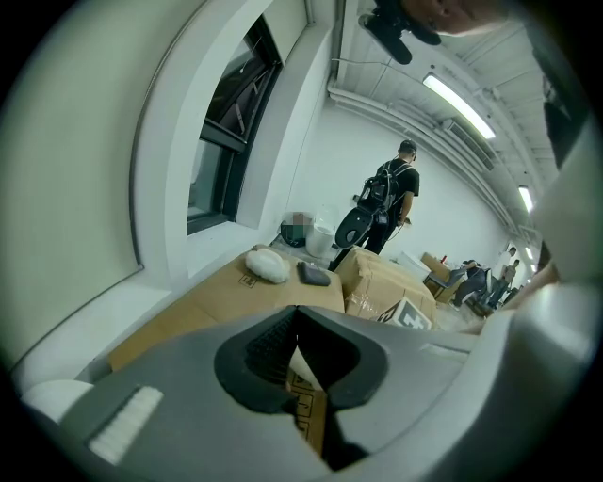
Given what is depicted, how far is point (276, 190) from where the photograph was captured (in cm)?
130.0

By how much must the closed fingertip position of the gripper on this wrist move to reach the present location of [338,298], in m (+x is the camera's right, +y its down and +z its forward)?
(0.156, 0.194, 0.440)

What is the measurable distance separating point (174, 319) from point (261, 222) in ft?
3.419

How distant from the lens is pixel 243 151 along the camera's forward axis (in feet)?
3.199

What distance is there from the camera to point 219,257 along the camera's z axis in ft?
2.349

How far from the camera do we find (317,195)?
7.876 ft

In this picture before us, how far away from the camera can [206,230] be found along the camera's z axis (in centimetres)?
91.1

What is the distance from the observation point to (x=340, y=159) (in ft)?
7.143

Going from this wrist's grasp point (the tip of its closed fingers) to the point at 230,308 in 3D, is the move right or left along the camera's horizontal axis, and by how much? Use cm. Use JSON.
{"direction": "left", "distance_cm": 19.9}

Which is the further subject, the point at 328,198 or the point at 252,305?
the point at 328,198

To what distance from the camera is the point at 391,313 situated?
0.164m

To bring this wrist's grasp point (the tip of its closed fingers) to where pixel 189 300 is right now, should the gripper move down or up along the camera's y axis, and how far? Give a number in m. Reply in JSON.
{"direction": "down", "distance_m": 0.115}

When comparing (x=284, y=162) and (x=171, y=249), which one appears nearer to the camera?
(x=171, y=249)

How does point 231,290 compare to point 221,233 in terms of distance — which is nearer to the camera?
point 231,290

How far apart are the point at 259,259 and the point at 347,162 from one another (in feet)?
7.773

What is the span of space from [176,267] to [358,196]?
2.557 metres

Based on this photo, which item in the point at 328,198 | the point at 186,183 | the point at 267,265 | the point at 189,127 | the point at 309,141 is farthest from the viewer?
the point at 328,198

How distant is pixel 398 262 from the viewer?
7.879ft

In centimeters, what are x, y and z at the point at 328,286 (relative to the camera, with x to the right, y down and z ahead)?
(13.0, 21.1, 60.4)

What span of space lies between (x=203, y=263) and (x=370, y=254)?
92.7 cm

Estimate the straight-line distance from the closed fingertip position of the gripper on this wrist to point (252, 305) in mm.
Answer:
347

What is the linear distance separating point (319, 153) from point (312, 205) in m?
0.902

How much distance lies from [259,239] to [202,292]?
1012mm

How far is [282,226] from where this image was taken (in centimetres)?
230.1

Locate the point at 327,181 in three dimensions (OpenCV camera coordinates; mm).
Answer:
(489, -992, 2312)

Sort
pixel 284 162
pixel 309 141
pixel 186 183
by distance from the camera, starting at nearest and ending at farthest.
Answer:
pixel 186 183
pixel 284 162
pixel 309 141

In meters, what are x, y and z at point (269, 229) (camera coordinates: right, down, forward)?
(-0.330, -0.113, 1.608)
